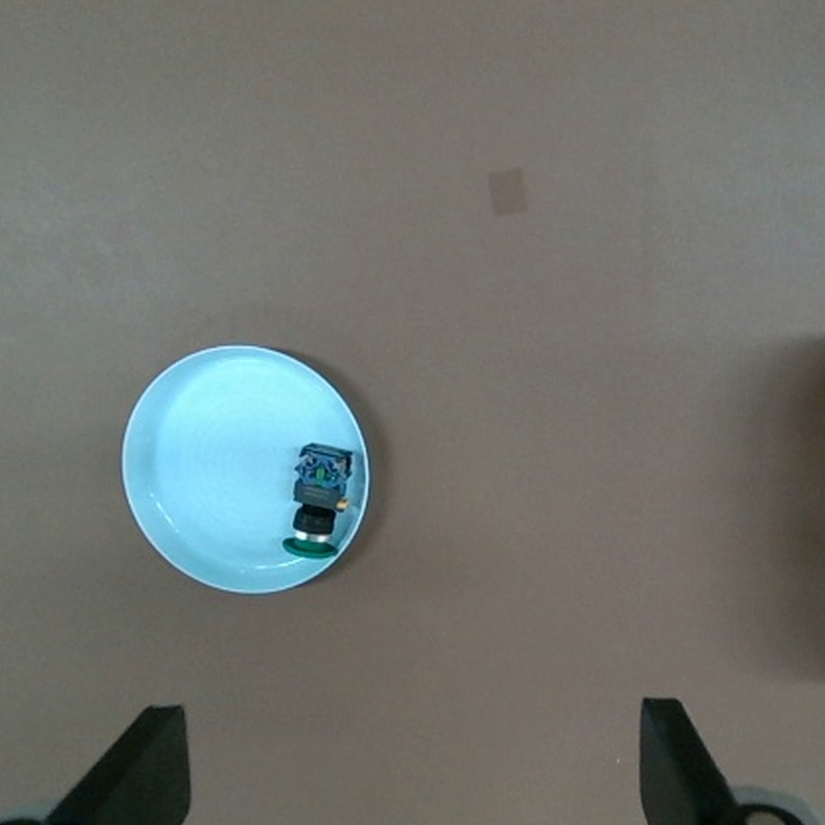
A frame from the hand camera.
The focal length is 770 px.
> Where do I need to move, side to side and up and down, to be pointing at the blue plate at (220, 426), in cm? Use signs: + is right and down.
-17.4, -2.6
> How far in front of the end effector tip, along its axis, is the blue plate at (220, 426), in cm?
41.1
